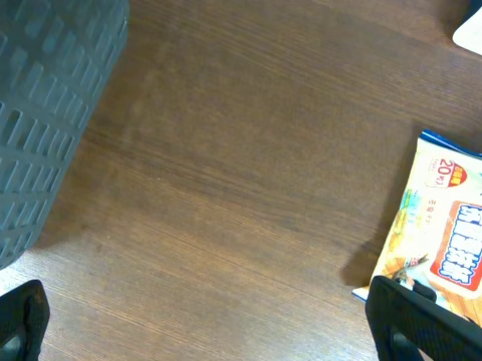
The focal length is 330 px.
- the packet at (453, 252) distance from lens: 36 centimetres
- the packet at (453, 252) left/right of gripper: Right
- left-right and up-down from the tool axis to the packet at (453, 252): 27 centimetres to the right, 16 centimetres down
